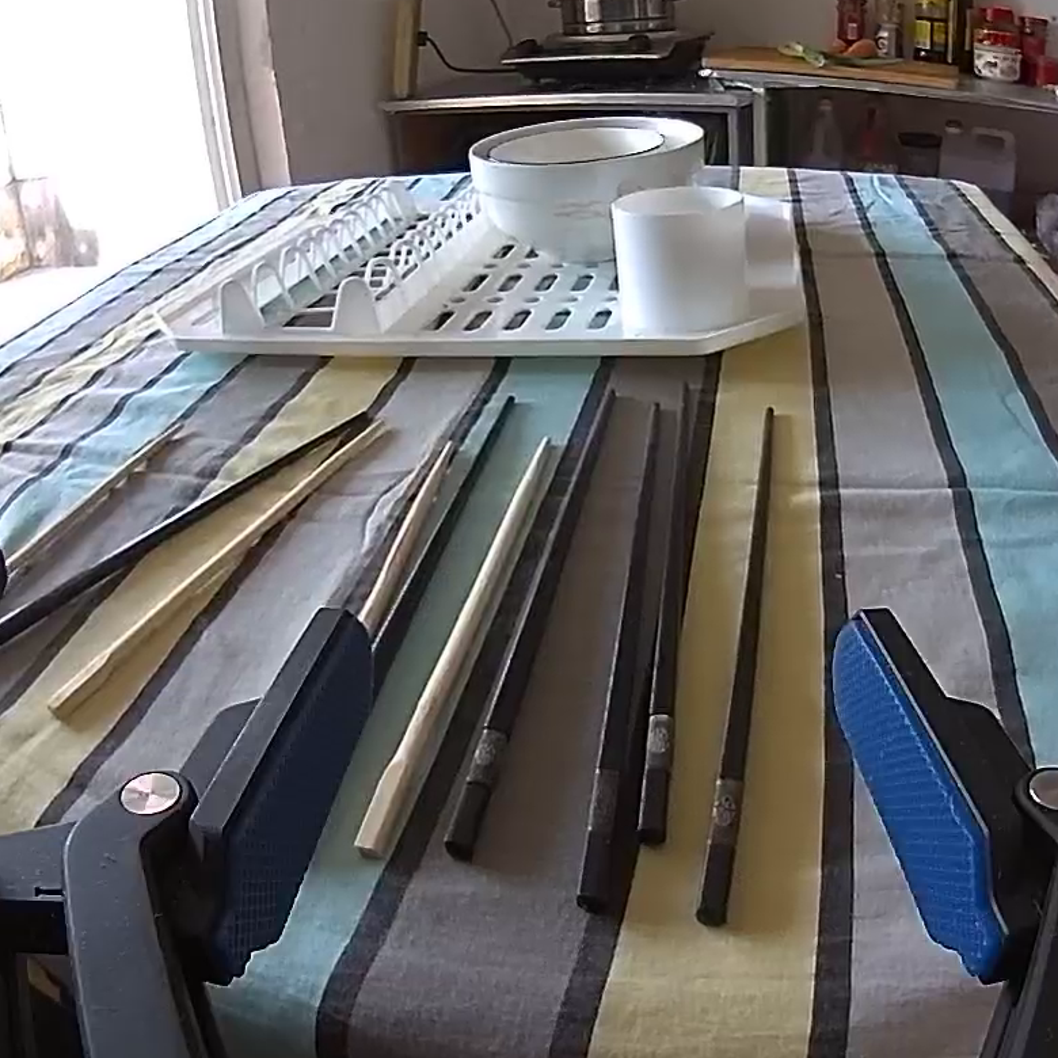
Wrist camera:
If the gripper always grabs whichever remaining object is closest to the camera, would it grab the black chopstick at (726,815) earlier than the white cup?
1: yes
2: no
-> 1
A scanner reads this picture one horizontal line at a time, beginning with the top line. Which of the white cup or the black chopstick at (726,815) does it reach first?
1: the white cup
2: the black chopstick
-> 1
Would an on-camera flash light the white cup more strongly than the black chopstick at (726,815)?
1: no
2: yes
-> 1
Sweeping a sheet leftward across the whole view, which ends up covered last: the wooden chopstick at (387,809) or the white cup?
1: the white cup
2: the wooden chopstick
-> 2
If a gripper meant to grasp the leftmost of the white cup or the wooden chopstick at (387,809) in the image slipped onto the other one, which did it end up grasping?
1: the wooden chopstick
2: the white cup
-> 2
